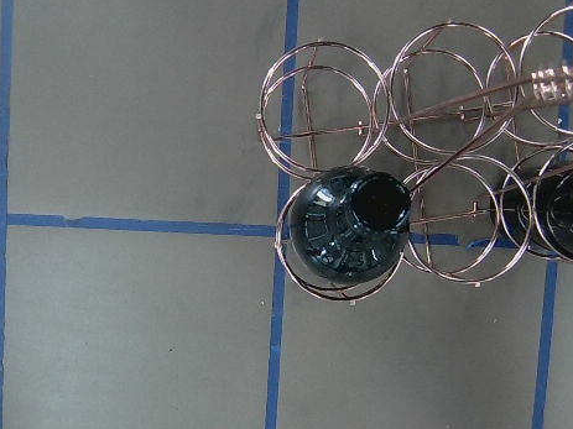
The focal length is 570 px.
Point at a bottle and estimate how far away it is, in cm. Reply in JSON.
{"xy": [350, 213], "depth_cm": 24.5}
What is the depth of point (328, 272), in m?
0.337
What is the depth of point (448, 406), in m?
0.508
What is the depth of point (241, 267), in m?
0.499
